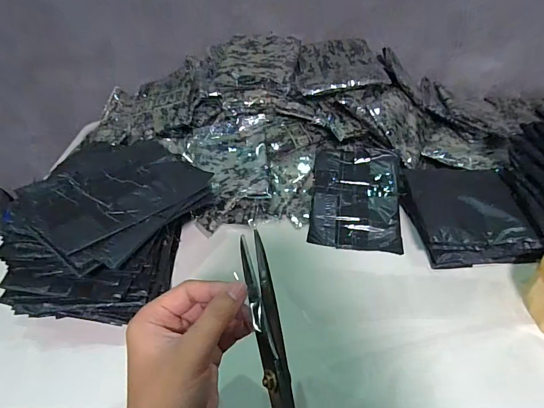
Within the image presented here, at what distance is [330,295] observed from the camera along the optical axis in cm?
46.2

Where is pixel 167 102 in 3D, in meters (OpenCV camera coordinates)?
(-0.188, -0.182, 0.649)

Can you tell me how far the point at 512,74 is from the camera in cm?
70.7

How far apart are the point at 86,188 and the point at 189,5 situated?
40.7cm

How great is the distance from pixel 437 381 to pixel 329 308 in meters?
0.14

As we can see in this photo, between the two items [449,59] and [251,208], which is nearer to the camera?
[251,208]

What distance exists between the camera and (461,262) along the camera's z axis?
1.531ft

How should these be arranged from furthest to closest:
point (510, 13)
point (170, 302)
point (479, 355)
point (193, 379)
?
point (510, 13), point (479, 355), point (170, 302), point (193, 379)

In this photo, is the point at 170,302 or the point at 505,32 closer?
the point at 170,302

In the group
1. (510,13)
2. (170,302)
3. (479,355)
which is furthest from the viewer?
(510,13)

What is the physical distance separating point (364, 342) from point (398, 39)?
1.835 feet

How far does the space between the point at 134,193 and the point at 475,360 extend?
1.440 ft

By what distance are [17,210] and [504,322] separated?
573mm

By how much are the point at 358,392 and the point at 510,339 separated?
180 millimetres

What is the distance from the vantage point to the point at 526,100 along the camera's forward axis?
0.72m

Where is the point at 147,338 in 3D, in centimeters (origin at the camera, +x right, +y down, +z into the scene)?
(-8.7, 9.4, 25.4)

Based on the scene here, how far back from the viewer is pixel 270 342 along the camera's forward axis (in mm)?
269

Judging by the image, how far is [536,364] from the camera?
37.6 cm

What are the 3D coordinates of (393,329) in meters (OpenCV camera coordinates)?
(0.142, 0.147, 0.423)

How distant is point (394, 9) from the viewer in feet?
2.18

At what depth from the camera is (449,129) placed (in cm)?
63.2

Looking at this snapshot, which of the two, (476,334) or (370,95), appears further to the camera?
(370,95)

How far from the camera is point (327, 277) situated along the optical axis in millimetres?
482
